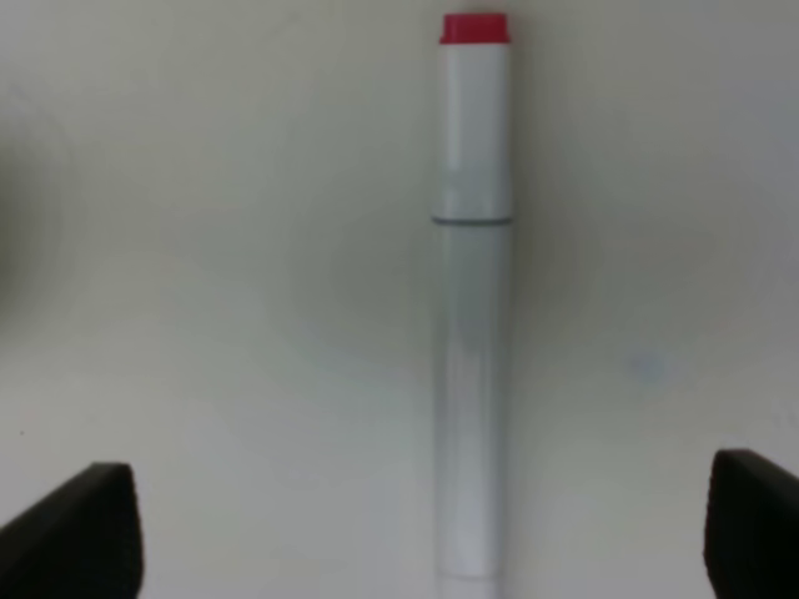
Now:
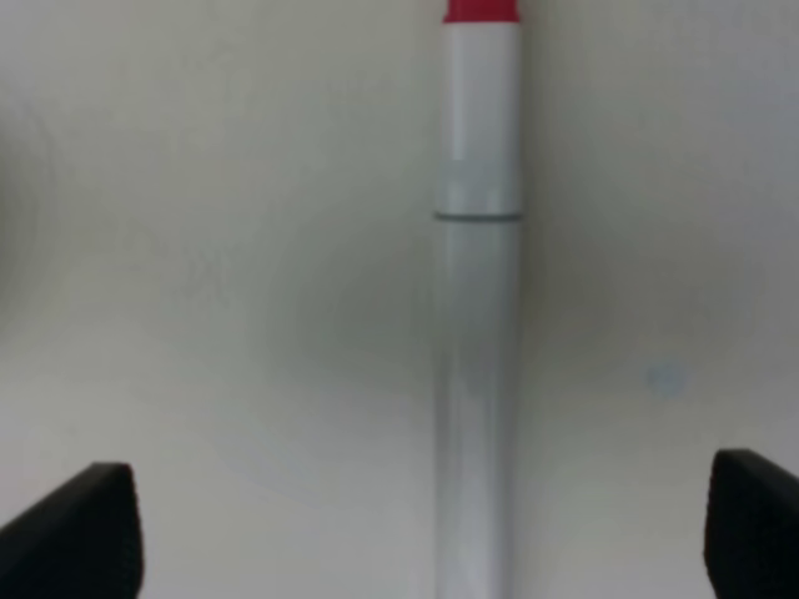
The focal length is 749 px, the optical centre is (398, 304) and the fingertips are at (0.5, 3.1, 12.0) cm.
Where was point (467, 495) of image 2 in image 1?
[464, 480]
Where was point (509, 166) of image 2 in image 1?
[501, 174]
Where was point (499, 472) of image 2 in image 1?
[494, 459]
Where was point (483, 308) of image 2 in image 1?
[477, 306]
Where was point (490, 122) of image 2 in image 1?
[483, 135]
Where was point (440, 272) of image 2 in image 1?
[436, 273]
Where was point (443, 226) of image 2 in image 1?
[440, 230]
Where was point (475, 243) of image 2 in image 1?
[469, 246]
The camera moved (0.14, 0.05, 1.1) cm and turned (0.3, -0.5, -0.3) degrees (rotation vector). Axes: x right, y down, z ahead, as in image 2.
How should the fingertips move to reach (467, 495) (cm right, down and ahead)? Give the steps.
In image 1: (464, 480)
Lens distortion: small
Corrected for the turn = (464, 480) rotated by (-0.3, 0.5, 0.3) degrees = (470, 485)
Disparity in y = 485 − 495 = -10 px
Pixels from centre = 485 − 304 = 181 px
Depth = (focal length × move down − pixels from centre × move ahead) ÷ disparity = (749 × 0.05 − 181 × 1.1) ÷ (-10) = (37.45 − 199.1) ÷ (-10) = -161.65 ÷ (-10) = 16.2 cm
Right of the camera = (x − centre x) × depth ÷ focal length = (467 − 398) × 16.2 ÷ 749 = 1.5 cm
Down from the camera = (y − centre y) × depth ÷ focal length = (495 − 304) × 16.2 ÷ 749 = 4.1 cm
Offset = (right, down, depth) − fingertips = (1.5, 4.1, 16.2) − (0.5, 3.1, 12.0) = (1.0, 1.0, 4.2) cm
Between the fingers? no
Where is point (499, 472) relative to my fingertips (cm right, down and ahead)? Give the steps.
In image 1: (494, 459)
Lens distortion: small
Corrected for the turn = (494, 459) rotated by (-0.3, 0.5, 0.3) degrees = (500, 464)
Disparity in y = 464 − 472 = -8 px, too small to triangulate
Depth by eye ≈ 15.3 cm
Right of the camera = (x − centre x) × depth ÷ focal length = (499 − 398) × 15.3 ÷ 749 = 2.1 cm
Down from the camera = (y − centre y) × depth ÷ focal length = (472 − 304) × 15.3 ÷ 749 = 3.4 cm
Offset = (right, down, depth) − fingertips = (2.1, 3.4, 15.3) − (0.5, 3.1, 12.0) = (1.6, 0.3, 3.3) cm
Between the fingers? no
